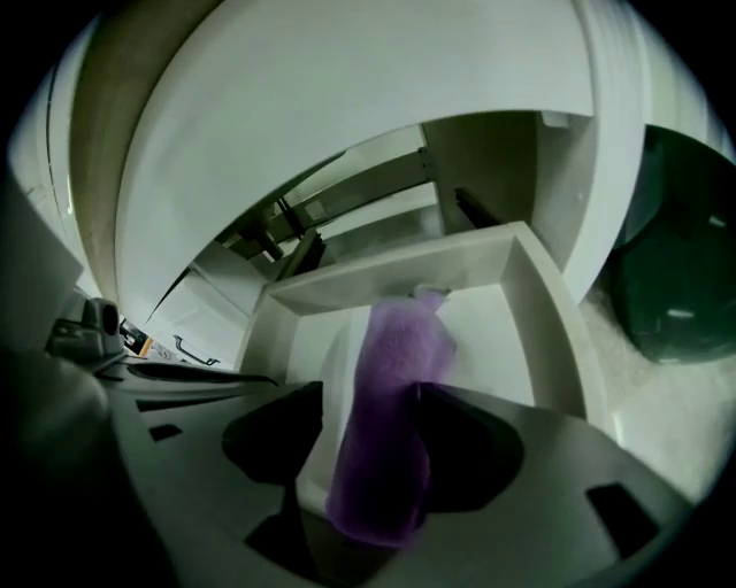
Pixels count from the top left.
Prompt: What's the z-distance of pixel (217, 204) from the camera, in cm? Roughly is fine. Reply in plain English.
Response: In this image, the depth of pixel (217, 204) is roughly 7 centimeters.

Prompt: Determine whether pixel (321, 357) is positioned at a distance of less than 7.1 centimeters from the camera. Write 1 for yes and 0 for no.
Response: 0

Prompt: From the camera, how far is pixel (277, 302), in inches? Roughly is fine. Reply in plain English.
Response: Pixel (277, 302) appears at a camera distance of 7 inches.

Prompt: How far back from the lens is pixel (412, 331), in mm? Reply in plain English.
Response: The camera is separated from pixel (412, 331) by 104 millimeters.

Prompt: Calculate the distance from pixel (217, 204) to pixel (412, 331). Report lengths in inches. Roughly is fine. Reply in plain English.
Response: The distance of pixel (217, 204) from pixel (412, 331) is about 5 inches.

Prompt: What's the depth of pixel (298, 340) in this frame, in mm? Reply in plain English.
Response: From the viewpoint of this photo, pixel (298, 340) is 190 millimeters away.

